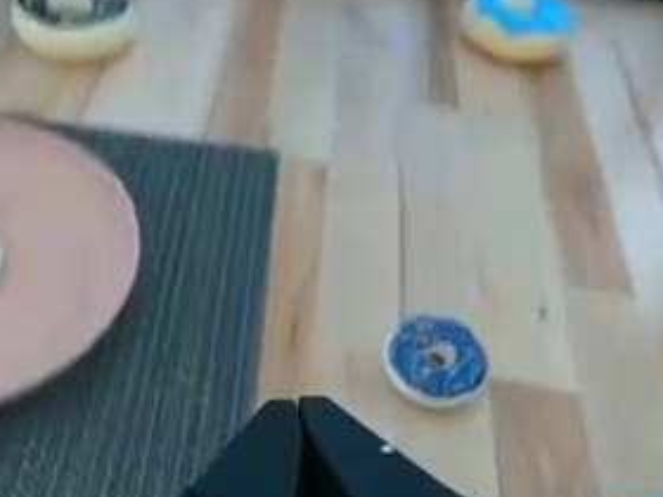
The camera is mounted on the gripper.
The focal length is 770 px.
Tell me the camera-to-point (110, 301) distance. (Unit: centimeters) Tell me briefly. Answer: That's 34.8cm.
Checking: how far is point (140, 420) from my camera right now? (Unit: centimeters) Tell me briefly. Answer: 33.0cm.
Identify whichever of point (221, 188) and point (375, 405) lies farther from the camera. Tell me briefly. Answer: Looks like point (221, 188).
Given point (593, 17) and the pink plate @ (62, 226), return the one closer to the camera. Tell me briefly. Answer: The pink plate @ (62, 226) is nearer the lens.
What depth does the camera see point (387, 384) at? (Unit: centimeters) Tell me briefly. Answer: Roughly 37.3cm.
